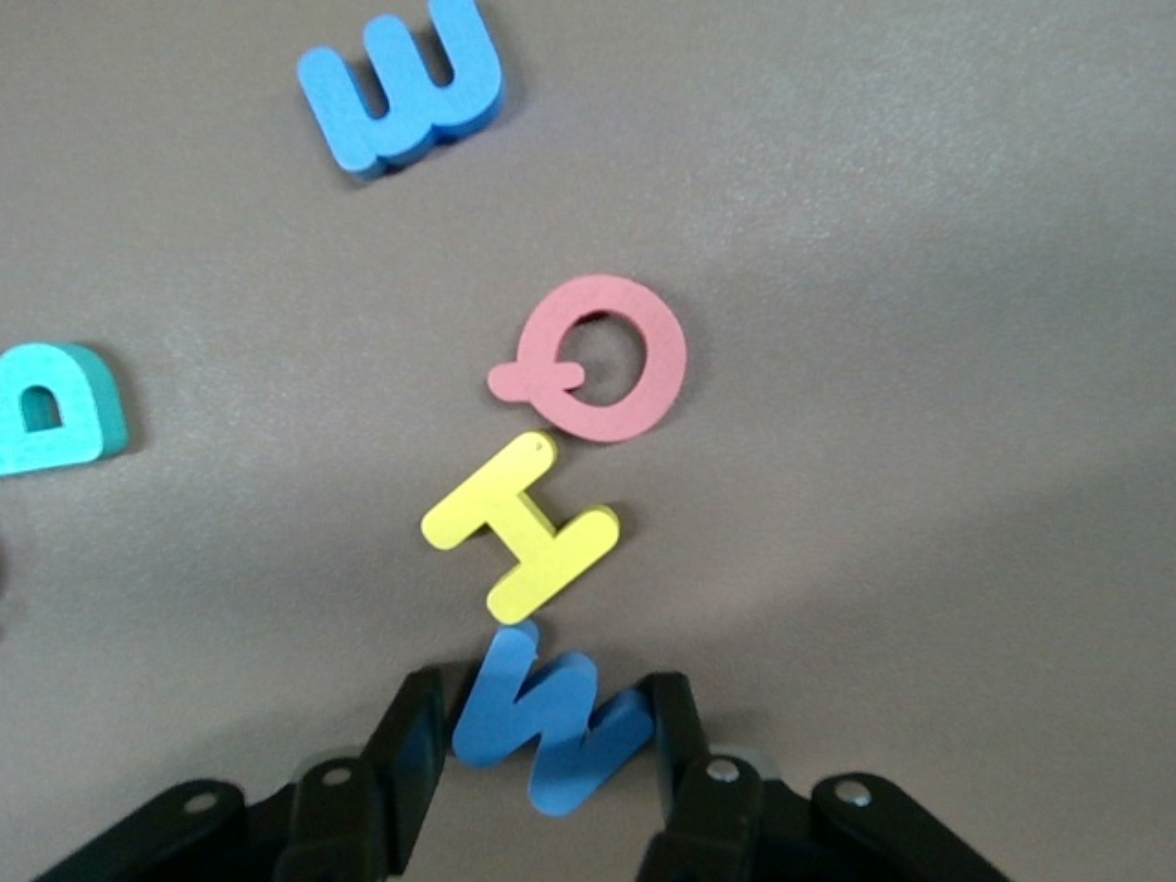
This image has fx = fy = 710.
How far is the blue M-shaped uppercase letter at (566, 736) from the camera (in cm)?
15.1
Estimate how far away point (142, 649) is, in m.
0.156
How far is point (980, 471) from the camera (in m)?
0.146
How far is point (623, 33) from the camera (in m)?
0.139
